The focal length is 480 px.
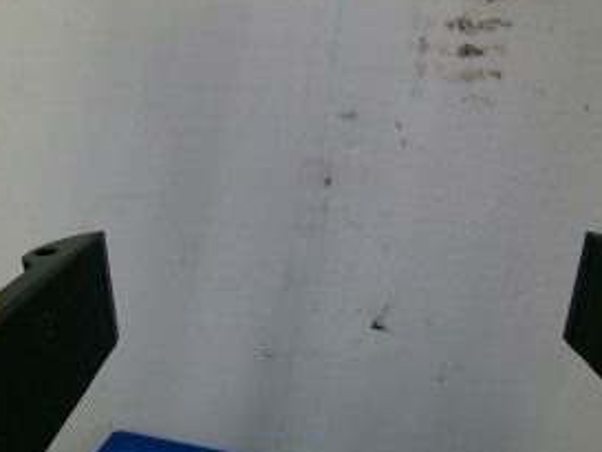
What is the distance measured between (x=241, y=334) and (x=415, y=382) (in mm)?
92

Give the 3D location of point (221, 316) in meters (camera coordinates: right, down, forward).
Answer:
(-0.040, 0.046, 0.242)

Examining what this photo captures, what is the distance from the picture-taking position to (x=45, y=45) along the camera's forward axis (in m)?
0.227

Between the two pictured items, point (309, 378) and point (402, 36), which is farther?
point (309, 378)

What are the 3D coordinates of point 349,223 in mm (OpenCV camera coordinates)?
(23, -1, 231)

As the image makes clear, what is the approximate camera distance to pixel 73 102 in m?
0.231

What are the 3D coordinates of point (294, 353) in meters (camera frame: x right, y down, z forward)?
(-0.003, 0.065, 0.242)

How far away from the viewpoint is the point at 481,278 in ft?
0.760

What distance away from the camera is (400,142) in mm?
225

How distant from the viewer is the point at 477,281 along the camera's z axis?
23.2 centimetres

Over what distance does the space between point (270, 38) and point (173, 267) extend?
0.119 metres

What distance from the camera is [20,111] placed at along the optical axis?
9.15 inches

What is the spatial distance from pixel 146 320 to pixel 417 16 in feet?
0.643

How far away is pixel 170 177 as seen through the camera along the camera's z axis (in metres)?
0.233

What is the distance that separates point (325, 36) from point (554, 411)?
0.216 m

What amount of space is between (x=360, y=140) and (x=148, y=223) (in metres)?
0.111

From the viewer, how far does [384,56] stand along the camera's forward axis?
8.65 inches

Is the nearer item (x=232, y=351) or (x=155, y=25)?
(x=155, y=25)

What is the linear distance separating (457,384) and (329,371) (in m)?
0.065

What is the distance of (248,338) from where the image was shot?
0.795ft
